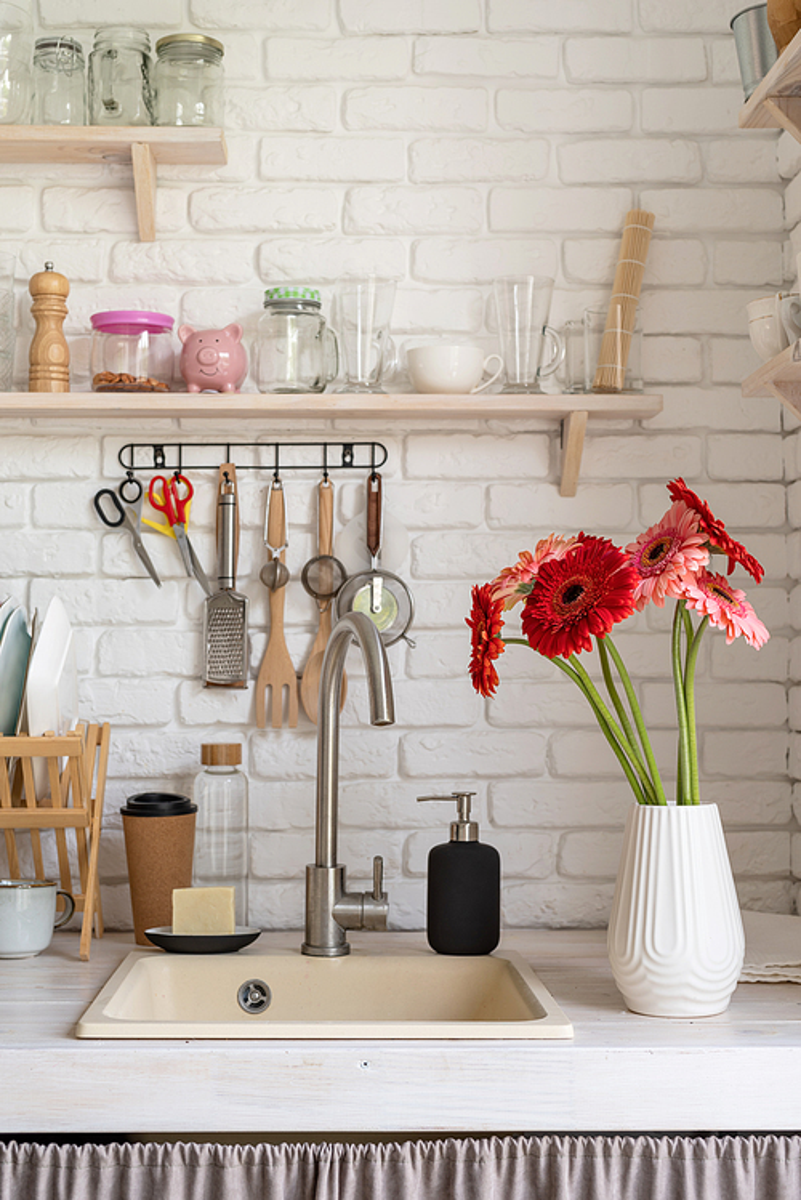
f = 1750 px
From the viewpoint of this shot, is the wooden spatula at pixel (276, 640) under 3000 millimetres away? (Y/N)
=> Y
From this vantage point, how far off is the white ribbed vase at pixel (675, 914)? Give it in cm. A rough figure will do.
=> Close to 172 centimetres.
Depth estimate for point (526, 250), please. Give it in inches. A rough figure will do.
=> I'd say 84 inches.
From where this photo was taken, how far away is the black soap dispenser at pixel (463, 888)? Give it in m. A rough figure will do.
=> Roughly 1.92 metres from the viewpoint.
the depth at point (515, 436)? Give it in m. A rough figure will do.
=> It's about 2.14 metres away.
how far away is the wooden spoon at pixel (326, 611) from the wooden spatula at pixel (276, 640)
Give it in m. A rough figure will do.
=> The distance is about 0.07 metres.
